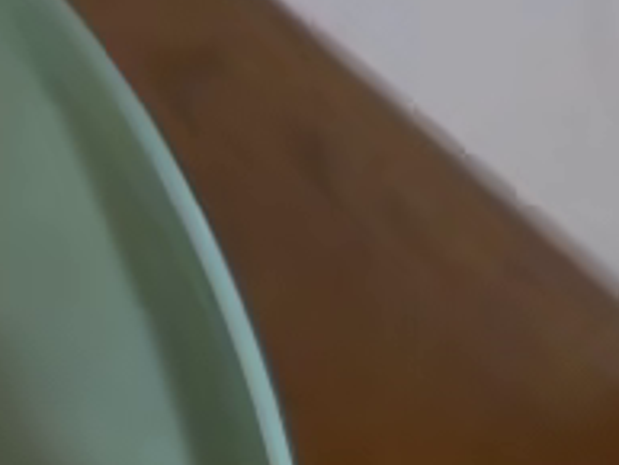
**Question:** Tell me: pixel [328, 303] or pixel [101, 363], which is nearer the camera?
**Answer:** pixel [101, 363]

**Question:** What depth would a depth sensor at the camera report for pixel [49, 376]? Give it in millimeters. Leave out the unit.
**Answer:** 116

**Question:** Out of pixel [556, 52] and pixel [556, 338], which is closer in?
**Answer:** pixel [556, 52]

**Question:** Say the depth of pixel [444, 197]. Give it in millimeters. Leave out the unit.
**Answer:** 634

